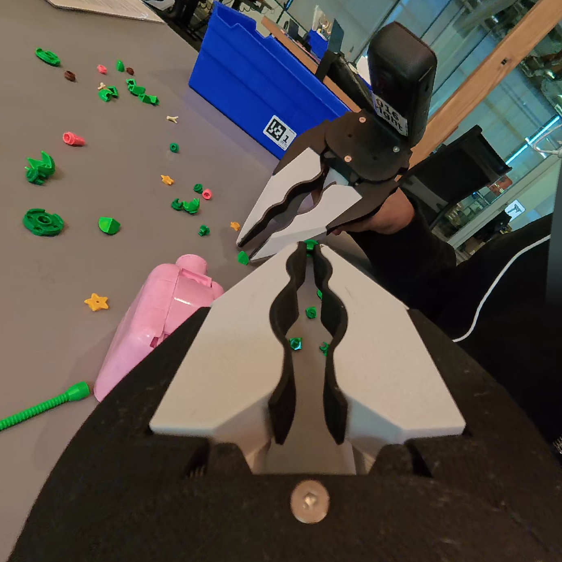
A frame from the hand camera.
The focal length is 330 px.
<question>Which is further off, the point at <330, 211> or the point at <374, 492>?</question>
<answer>point at <330, 211></answer>
<question>How far is the point at <83, 124> to the point at <429, 124> in cm? Digits only.</question>
<answer>277.9</answer>
<question>What is the direct line distance between the point at <190, 311> and the point at <374, 492> in cm? Digits only.</question>
<answer>10.2</answer>
<question>How far apart are the point at <330, 211> and the point at <104, 301> in real space, point to point in cm? Digits only.</question>
<answer>16.6</answer>
<question>Is the point at <429, 124> at less than 580cm from the camera? Yes or no?</question>
<answer>Yes</answer>
<question>Is the camera more than 20cm away from the point at <190, 311>? Yes or no?</question>
<answer>No</answer>
